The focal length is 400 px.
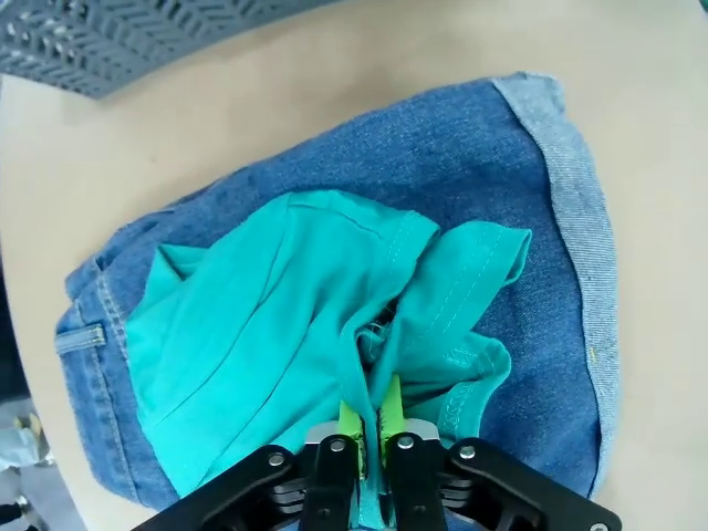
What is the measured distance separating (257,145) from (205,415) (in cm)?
14.5

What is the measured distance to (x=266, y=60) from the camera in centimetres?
20.8

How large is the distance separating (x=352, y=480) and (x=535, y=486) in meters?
0.043

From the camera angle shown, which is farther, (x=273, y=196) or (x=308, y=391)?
(x=273, y=196)

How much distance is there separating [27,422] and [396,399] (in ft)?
6.831

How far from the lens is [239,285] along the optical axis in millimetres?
137

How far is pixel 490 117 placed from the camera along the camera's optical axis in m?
0.143

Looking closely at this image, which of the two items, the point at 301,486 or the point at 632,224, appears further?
the point at 632,224

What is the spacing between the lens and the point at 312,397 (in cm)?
12.5

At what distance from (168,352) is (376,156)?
0.360 feet

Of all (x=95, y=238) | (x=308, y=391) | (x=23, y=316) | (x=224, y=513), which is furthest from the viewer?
(x=23, y=316)

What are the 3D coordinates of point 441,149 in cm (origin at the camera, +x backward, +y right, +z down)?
(-14.7, 3.4, -4.5)

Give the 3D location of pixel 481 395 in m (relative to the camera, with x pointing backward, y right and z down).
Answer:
(-0.126, 0.043, 0.043)

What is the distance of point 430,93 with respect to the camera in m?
0.148

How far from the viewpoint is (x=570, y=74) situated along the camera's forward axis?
180 mm

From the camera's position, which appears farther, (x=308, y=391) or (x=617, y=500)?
(x=617, y=500)

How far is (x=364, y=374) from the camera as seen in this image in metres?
0.123

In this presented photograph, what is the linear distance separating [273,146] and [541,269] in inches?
5.88

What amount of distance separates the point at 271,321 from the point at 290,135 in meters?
0.118

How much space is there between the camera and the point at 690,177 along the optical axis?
17.0 cm

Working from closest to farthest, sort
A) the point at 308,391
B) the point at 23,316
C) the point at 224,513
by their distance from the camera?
1. the point at 224,513
2. the point at 308,391
3. the point at 23,316

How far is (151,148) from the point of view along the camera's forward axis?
0.224 metres

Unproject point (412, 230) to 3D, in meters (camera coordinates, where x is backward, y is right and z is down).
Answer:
(-0.133, 0.020, -0.012)
